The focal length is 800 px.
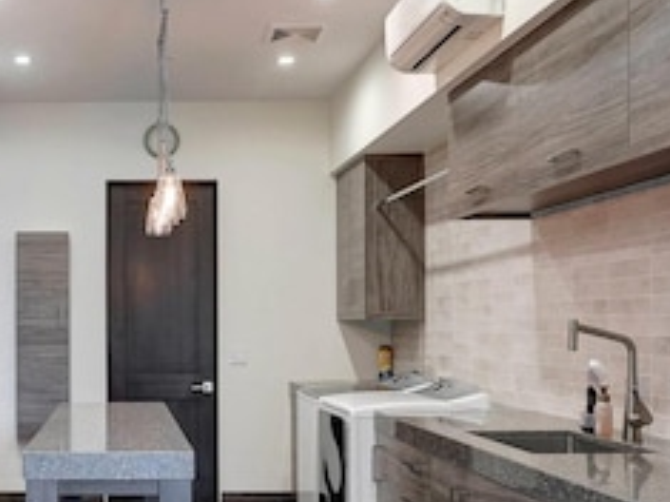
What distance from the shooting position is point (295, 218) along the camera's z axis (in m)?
5.84

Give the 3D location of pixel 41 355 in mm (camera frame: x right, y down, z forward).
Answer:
(-2052, 723, 5265)

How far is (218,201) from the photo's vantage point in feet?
18.8

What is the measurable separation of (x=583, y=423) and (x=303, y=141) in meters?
3.25

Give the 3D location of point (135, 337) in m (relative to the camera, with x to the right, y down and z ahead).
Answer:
(-1.43, 0.62, 5.51)

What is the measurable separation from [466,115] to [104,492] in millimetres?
2181

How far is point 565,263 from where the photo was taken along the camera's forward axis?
143 inches

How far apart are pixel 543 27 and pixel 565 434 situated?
1.44m

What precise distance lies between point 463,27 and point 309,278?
9.15 feet

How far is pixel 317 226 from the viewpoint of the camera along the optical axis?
5.88 meters

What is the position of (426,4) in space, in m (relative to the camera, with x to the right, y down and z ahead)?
(0.30, -0.92, 3.30)

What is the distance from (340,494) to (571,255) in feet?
4.99

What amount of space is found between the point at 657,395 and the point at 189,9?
8.64ft

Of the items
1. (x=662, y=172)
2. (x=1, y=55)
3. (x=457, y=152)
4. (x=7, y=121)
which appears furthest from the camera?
(x=7, y=121)

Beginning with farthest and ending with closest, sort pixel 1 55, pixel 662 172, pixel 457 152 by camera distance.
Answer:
pixel 1 55, pixel 457 152, pixel 662 172

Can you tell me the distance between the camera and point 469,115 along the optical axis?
11.8 ft

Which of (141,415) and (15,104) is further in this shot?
(15,104)

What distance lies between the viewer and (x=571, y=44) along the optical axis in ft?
9.39

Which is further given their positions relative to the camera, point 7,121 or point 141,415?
point 7,121

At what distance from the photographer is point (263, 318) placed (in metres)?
5.73

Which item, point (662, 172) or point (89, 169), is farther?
point (89, 169)

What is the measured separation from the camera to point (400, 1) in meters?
3.76

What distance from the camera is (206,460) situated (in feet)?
18.2
